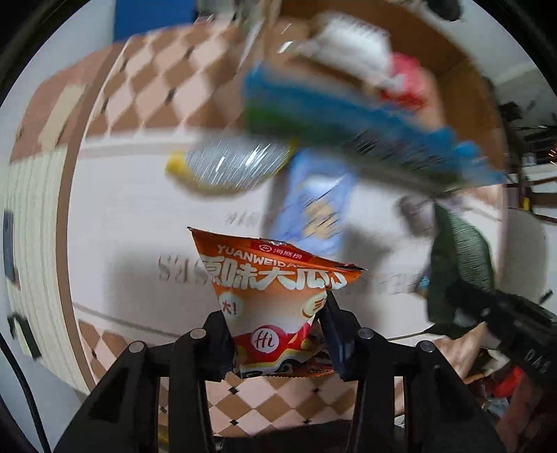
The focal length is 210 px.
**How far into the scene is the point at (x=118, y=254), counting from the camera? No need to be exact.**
Maybe 202 mm.

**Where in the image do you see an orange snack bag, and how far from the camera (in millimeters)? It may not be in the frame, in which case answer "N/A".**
(x=274, y=289), 79 mm

